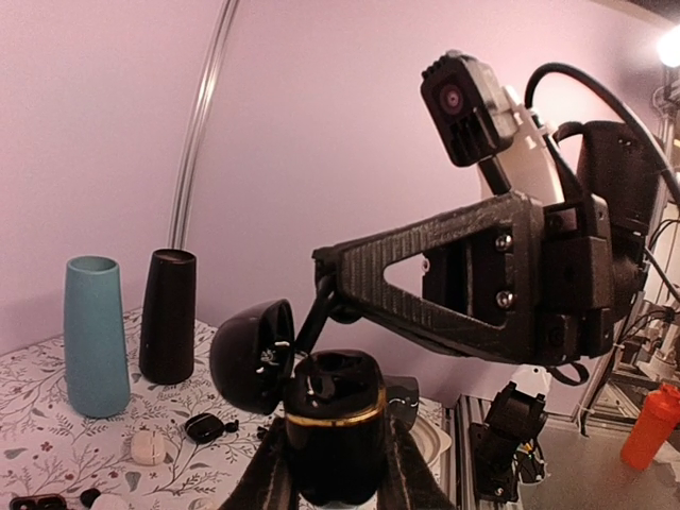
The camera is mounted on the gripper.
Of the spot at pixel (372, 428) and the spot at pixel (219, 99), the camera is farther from the spot at pixel (219, 99).
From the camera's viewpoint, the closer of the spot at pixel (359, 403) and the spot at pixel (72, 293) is the spot at pixel (359, 403).
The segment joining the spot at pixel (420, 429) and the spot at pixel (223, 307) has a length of 20.7 inches.
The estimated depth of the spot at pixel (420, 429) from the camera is 21.4 inches.
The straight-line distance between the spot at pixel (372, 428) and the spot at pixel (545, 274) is 3.8 inches.
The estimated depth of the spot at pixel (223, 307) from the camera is 32.8 inches.
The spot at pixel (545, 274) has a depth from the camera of 4.9 inches.
